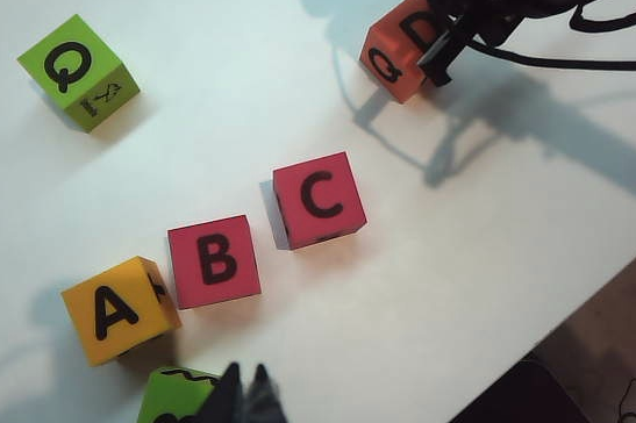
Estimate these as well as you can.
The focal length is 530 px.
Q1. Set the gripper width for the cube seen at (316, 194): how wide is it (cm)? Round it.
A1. 5 cm.

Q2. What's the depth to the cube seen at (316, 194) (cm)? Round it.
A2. 35 cm.

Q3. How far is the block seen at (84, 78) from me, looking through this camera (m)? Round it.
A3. 0.36 m.

